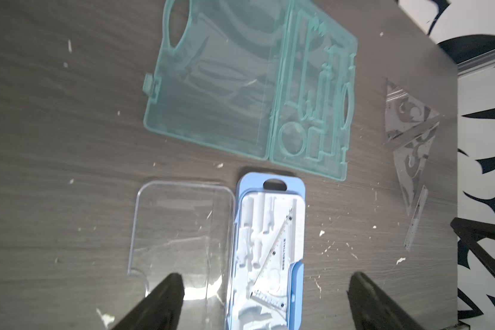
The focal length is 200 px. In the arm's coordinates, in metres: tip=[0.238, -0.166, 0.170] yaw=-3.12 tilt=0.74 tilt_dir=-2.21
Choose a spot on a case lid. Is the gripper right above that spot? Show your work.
Case lid: pixel (183, 224)
Spot straight below the gripper: (195, 231)
Error right in the picture ≈ -0.013 m
Error up in the picture ≈ 0.007 m
Picture right, in the arm's axes = (cos(yaw), sin(yaw)) = (cos(-3.12), sin(-3.12)) = (-1.000, -0.022)
Picture up, in the arm's axes = (-sin(yaw), cos(yaw)) = (0.022, -1.000)
Move = error right * picture right + error up * picture up = -0.013 * (-1.000, -0.022) + 0.007 * (0.022, -1.000) = (0.013, -0.007) m
Goal = tip + move = (0.238, -0.166) + (0.013, -0.007) = (0.251, -0.173) m
Length of the move = sqrt(0.013^2 + (-0.007)^2) = 0.015 m
Lined up (within 0.02 m)? 0.015 < 0.02, so yes
